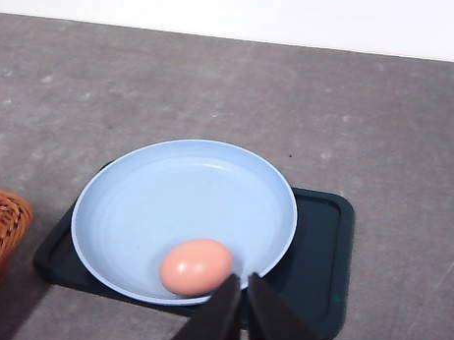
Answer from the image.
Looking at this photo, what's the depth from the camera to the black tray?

0.382 m

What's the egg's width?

0.055 m

